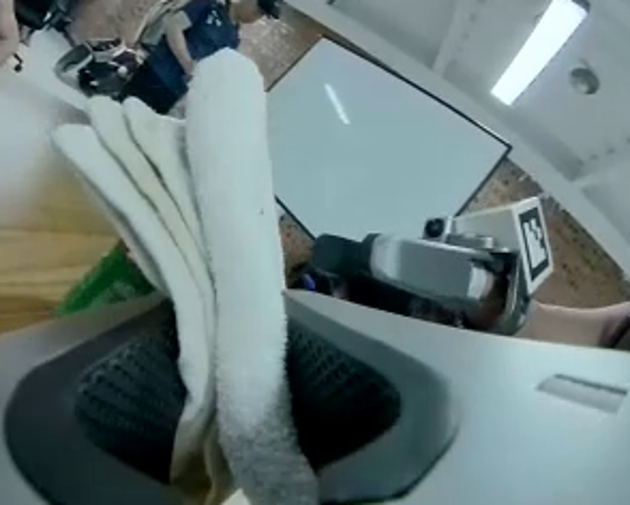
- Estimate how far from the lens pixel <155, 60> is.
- Approximately 140 centimeters.
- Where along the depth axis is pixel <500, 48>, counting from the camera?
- Approximately 234 centimeters.
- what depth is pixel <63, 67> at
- Approximately 228 centimeters.
